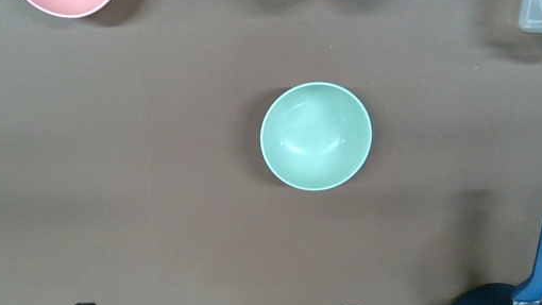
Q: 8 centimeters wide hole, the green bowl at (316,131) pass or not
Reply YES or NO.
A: NO
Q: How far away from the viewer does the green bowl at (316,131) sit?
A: About 54.7 centimeters.
